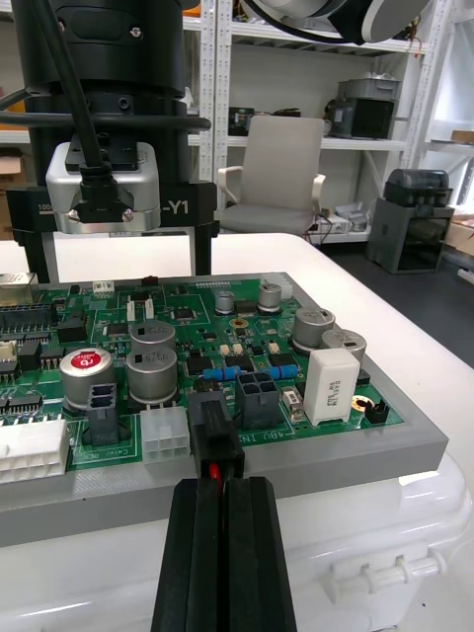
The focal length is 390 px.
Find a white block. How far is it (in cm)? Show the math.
Position in the image: (331, 382)
Endpoints: (326, 419), (337, 348)
Apparent span = sqrt((337 - 326)**2 + (419 - 348)**2) = 72 px
True span ~ 2.4 cm
Depth = focal length * true span / apparent span = 390 * 2.4 / 72 = 13.0 cm
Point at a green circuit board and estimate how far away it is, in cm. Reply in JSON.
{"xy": [201, 299], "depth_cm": 22.4}
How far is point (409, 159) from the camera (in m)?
2.644
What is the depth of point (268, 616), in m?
0.069
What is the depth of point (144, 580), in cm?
12.5
